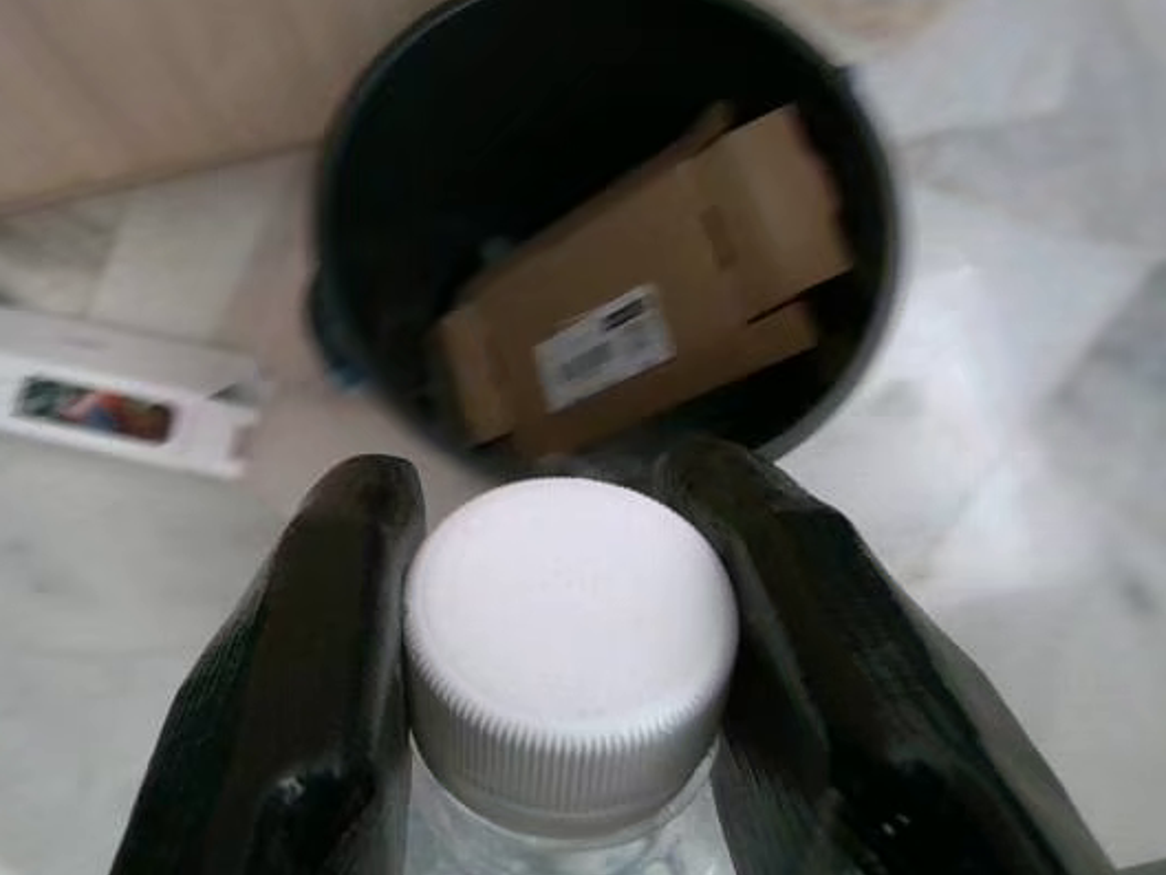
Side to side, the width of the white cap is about 2.6 cm.
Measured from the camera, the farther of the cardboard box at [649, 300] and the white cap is the cardboard box.
